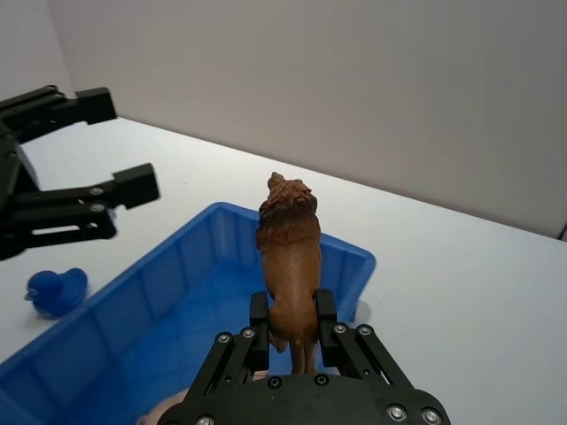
### Width of the lion please. Report lengths in meters.
approximately 0.028 meters

### Checking: how far is the small blue lumpy toy from my camera right now in meters?
approximately 0.316 meters

### Check the length of the lion. Report lengths in meters.
approximately 0.079 meters

### I'd like the distance from the camera to the lion. Report lengths in meters.
approximately 0.171 meters

